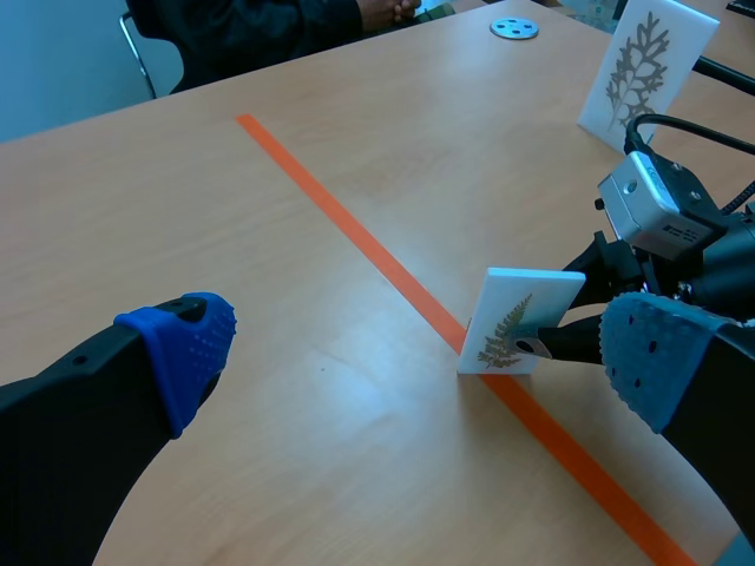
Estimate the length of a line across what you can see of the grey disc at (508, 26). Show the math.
Actual size ≈ 6.9 cm
Edges: (491, 25), (538, 30)
Apparent size = √((538 - 491)² + (30 - 25)²) = 47 px
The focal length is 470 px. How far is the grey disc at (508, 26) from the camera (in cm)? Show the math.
Depth = focal length × actual size / apparent size = 470 × 6.9 / 47 = 69.0 cm
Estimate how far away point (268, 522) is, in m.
0.272
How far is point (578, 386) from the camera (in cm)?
33.1
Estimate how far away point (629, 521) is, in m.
0.276
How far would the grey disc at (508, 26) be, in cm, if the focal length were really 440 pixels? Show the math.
Depth = focal length × actual size / apparent size = 440 × 6.9 / 47 = 64.6 cm
